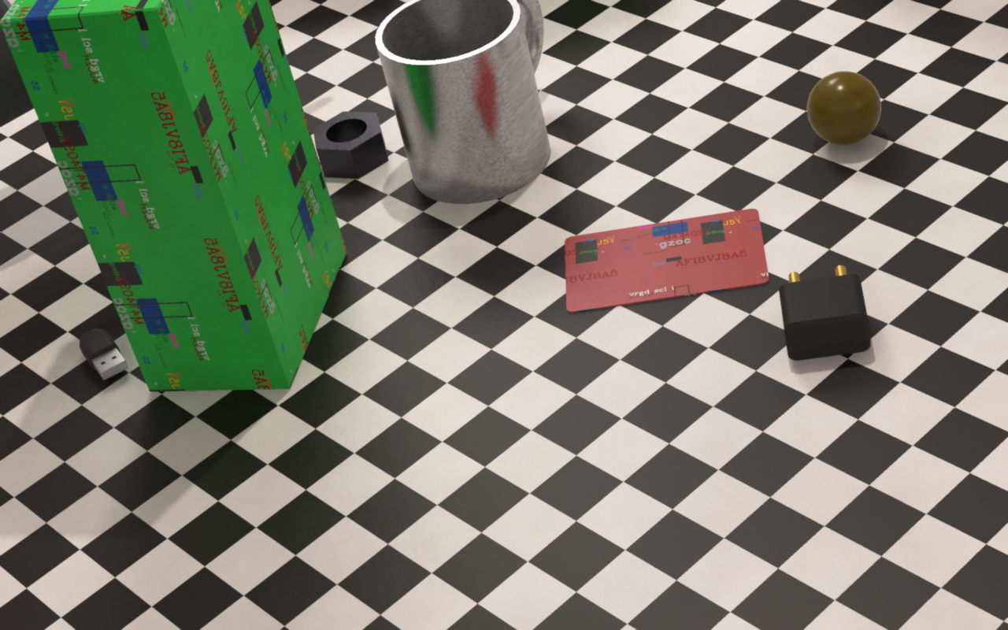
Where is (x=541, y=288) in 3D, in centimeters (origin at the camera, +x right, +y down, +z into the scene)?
(1.6, -1.1, 84.5)

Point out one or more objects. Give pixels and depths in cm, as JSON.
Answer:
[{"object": "charger", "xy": [824, 316], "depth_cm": 76.2}, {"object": "card", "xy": [665, 261], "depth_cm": 84.2}]

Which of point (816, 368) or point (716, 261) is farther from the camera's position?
point (716, 261)

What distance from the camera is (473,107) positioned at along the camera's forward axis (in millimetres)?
875

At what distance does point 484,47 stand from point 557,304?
12.1cm

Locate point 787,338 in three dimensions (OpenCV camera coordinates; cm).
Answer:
(11.1, 0.9, 76.7)

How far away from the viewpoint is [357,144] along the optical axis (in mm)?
934

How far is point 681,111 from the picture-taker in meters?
0.932

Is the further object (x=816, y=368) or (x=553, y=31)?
(x=553, y=31)

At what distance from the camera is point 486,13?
2.994 feet

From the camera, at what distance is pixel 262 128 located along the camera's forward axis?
31.65 inches

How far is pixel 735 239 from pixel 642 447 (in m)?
0.132

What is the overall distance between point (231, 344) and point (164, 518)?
3.19 inches

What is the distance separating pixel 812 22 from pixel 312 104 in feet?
0.842

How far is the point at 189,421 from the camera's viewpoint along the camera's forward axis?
2.695ft

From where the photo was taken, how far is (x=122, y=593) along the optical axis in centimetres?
74.7

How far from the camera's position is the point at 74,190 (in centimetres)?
77.7

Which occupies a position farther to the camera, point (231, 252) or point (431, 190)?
point (431, 190)
